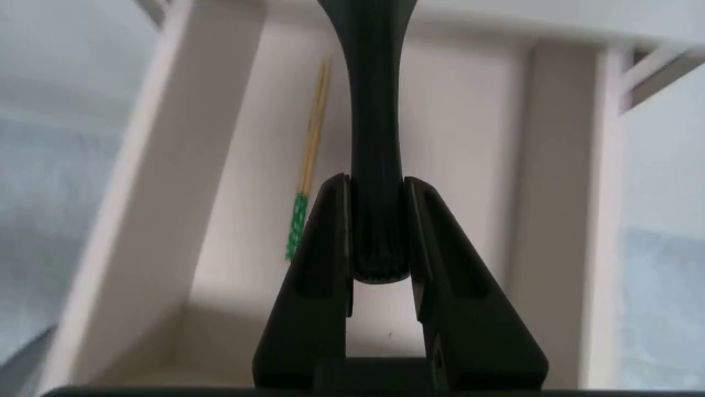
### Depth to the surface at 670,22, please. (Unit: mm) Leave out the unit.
224

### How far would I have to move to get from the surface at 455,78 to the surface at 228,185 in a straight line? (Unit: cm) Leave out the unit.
29.3

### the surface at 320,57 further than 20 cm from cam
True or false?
True

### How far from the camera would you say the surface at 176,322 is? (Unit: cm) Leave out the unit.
36.2

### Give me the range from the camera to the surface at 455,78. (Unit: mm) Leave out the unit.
427

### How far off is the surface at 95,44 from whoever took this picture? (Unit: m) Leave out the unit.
0.342

